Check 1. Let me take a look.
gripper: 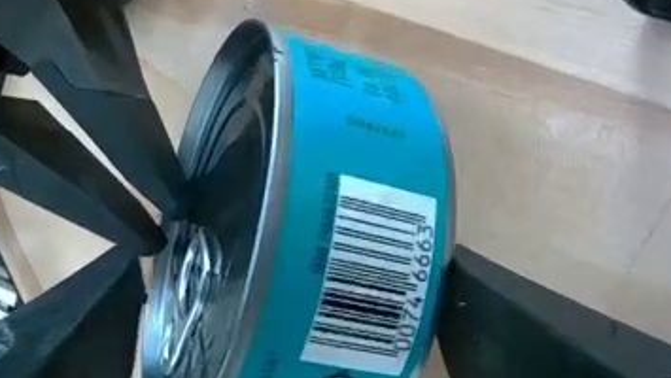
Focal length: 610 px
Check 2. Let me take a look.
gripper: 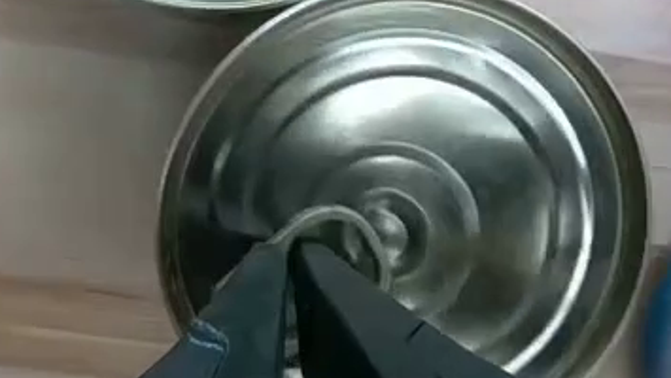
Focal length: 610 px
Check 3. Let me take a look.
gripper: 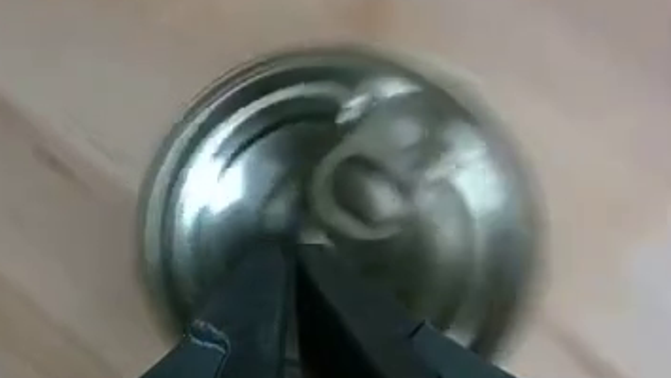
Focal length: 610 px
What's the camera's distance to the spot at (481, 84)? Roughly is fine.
18 centimetres
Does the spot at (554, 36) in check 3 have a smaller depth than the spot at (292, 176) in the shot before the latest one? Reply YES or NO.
NO
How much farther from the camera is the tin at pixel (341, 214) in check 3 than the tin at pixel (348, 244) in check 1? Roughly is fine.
6 centimetres
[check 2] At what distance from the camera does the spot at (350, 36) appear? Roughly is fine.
12 centimetres
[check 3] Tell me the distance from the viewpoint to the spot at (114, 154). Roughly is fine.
17 centimetres
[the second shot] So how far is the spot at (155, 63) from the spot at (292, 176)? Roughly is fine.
4 centimetres
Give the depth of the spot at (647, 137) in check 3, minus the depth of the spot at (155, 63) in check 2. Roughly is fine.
4 centimetres
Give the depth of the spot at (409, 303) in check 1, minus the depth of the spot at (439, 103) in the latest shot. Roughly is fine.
-6 centimetres
